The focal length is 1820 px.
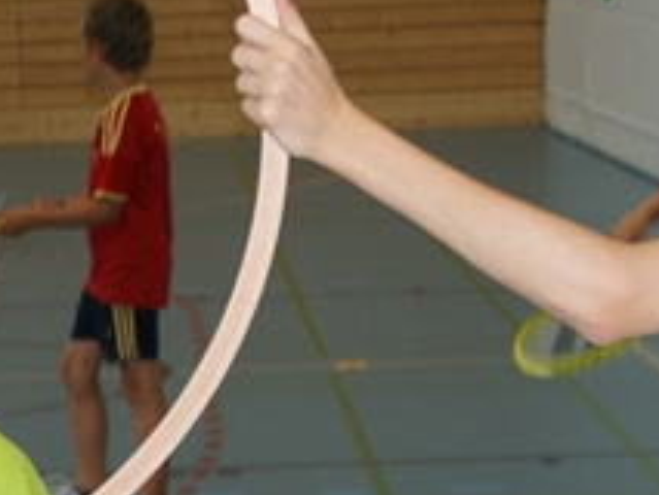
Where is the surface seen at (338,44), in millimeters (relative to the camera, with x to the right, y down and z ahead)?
(76, -1686, 15089)

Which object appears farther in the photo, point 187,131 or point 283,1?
point 187,131

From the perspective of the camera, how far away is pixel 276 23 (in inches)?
68.4

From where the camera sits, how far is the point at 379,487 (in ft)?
18.6

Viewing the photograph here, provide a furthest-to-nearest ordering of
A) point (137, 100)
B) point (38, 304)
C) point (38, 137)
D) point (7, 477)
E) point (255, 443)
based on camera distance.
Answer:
point (38, 137) → point (38, 304) → point (255, 443) → point (137, 100) → point (7, 477)

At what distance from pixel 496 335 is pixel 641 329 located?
6.06 meters

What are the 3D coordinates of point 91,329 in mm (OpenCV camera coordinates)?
(-702, 242, 5336)

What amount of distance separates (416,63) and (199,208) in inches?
178

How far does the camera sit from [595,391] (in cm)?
672

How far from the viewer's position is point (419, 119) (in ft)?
50.2

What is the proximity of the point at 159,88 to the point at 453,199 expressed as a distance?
13522 mm

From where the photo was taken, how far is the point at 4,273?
30.7ft

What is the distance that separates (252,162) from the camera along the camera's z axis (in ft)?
44.0

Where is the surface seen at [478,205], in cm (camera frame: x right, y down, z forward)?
(13, -4, 160)

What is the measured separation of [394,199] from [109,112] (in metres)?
3.59

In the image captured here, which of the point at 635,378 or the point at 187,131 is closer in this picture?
the point at 635,378

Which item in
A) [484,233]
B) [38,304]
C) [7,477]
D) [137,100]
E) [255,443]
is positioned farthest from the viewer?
[38,304]

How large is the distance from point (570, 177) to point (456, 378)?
537cm

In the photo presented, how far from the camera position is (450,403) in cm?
662

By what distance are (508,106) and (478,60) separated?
1.55ft

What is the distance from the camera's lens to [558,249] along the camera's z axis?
5.24 feet

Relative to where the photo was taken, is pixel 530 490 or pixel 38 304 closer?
pixel 530 490

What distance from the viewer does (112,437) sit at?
20.8 feet
